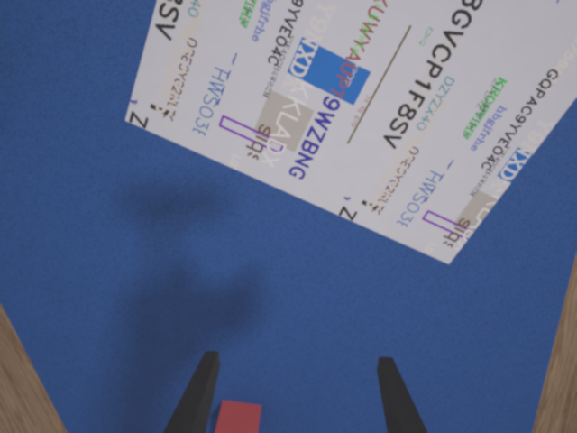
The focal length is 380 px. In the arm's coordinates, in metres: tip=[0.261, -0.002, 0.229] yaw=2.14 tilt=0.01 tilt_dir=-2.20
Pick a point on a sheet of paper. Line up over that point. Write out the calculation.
Sheet of paper: pixel (365, 100)
Where the gripper would land: (302, 168)
Offset right in the image: about 0.045 m
Offset up in the image: about 0.053 m
Image right, in the arm's axes = (cos(yaw), sin(yaw)) = (cos(2.14), sin(2.14)) = (-0.539, 0.842)
Image up, in the arm's axes = (-sin(yaw), cos(yaw)) = (-0.842, -0.539)
Move = offset right * image right + offset up * image up = 0.045 * (-0.539, 0.842) + 0.053 * (-0.842, -0.539) = (-0.069, 0.009) m
New position = tip + move = (0.261, -0.002) + (-0.069, 0.009) = (0.192, 0.007) m
Distance to move = sqrt((-0.069)^2 + 0.009^2) = 0.070 m
Lined up already (within 0.02 m)? 0.070 >= 0.02, so no
